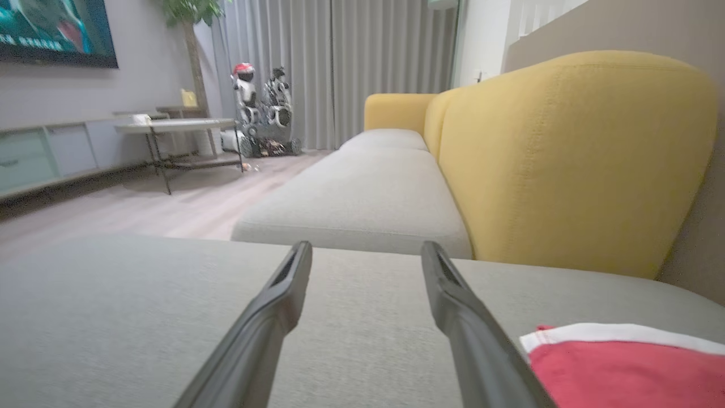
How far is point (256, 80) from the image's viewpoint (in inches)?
139.83

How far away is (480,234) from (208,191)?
1.938 m

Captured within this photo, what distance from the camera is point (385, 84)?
11.083 ft

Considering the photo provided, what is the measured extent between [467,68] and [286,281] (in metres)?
2.837

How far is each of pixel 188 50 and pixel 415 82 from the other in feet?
8.260

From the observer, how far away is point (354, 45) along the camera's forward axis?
326.4 centimetres

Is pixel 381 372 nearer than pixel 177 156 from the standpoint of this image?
Yes

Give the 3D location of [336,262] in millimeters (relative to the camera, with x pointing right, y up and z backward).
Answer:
(-38, -50, -398)

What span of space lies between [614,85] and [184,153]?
137.18 inches

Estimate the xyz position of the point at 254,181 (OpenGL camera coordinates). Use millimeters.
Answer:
(-875, 369, -2249)

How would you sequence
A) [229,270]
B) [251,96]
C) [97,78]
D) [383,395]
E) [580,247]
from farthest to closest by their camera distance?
[251,96], [97,78], [580,247], [229,270], [383,395]

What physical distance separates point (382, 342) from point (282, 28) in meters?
4.042

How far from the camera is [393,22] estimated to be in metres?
3.114

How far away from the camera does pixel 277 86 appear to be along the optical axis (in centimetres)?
322.1

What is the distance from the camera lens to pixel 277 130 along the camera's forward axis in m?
3.332

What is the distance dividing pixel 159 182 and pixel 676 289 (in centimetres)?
279.6

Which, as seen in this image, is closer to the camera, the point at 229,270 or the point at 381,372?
the point at 381,372

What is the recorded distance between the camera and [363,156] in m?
1.218

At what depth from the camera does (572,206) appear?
455 millimetres

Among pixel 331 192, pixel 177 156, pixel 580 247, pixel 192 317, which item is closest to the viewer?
pixel 192 317

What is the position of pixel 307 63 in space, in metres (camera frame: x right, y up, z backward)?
(-0.680, 2.012, -3.405)

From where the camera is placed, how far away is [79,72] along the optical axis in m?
2.009

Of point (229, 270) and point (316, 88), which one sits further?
point (316, 88)
